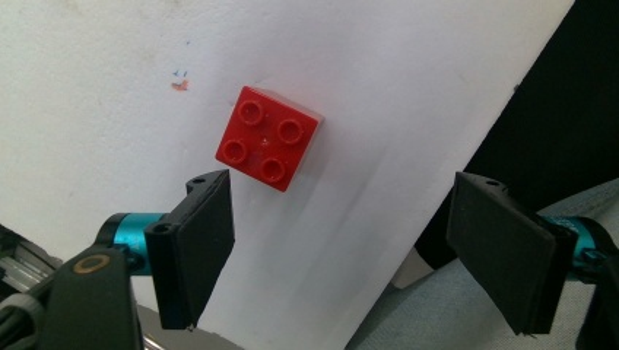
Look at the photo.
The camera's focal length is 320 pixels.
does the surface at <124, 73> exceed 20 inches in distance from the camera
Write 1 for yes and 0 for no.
0
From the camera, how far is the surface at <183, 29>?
Around 6.1 inches
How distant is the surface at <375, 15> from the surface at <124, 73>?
Around 5.1 inches
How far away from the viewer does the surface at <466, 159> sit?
Around 5.9 inches
